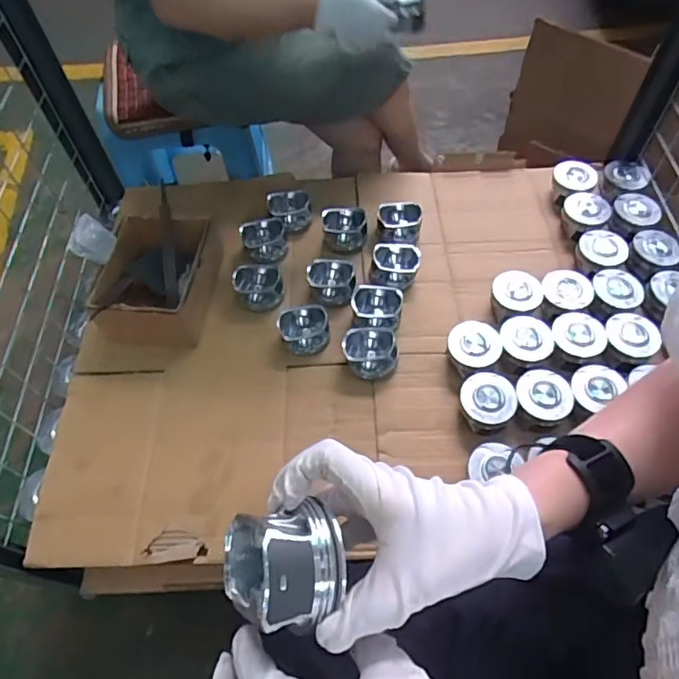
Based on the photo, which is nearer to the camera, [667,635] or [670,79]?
[667,635]

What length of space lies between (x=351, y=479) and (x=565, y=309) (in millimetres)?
603

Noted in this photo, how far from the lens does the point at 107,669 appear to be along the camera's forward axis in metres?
0.923

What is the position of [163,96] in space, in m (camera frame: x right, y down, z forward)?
(-0.294, -0.407, 0.908)

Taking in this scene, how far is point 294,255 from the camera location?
2.960 ft

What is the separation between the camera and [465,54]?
175.8cm

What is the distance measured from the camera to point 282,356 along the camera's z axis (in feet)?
2.721

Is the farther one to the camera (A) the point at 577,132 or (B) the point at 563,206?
(A) the point at 577,132

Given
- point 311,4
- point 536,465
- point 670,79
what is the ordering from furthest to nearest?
point 670,79
point 311,4
point 536,465

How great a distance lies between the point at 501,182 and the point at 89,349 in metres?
0.775

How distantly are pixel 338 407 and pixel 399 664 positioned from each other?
49.8cm

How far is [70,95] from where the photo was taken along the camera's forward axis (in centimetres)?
83.5

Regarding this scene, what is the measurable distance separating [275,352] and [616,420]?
0.541 m

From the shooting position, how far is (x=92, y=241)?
2.523 ft

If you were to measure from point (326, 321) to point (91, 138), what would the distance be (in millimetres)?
509

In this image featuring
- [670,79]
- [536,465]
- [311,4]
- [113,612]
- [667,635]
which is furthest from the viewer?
[113,612]

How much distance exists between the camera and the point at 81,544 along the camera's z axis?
2.281 ft

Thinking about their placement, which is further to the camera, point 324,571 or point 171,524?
point 171,524

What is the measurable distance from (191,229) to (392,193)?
391mm

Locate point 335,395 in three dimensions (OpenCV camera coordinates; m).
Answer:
(-0.006, 0.082, 0.795)

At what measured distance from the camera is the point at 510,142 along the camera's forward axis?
1212mm

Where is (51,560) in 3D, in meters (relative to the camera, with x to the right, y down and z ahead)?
(-0.368, 0.283, 0.693)

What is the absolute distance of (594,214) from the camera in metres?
0.898
